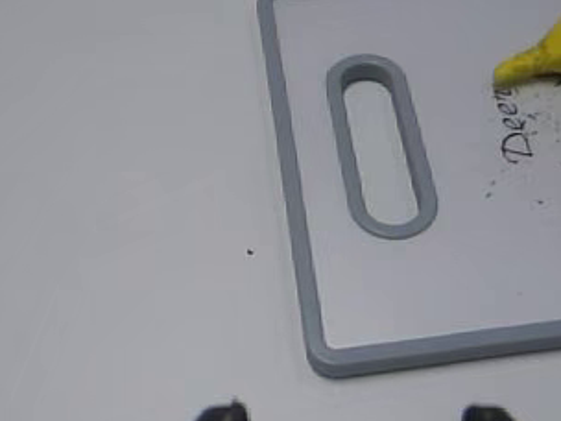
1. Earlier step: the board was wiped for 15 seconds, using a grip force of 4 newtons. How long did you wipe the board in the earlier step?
15 seconds
2. Which object, pixel (192, 61) or pixel (417, 252), has more distance to the camera?
pixel (192, 61)
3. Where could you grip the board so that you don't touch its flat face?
By its raised grey rim
4. Pixel (137, 56) and the slot handle at (377, 141): distance? (in centimetres)
approx. 13.5 cm
5. how far away is the board at (482, 277) from the camera in this shot
(in centimetres)
approx. 37.5 cm
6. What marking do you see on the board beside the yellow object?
There is black handwriting that looks like the word "Deer", with dark specks nearby.
7. Depth reading at the slot handle at (377, 141)? (in centimetres)
approx. 42.6 cm
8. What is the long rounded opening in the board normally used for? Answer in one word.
Carrying
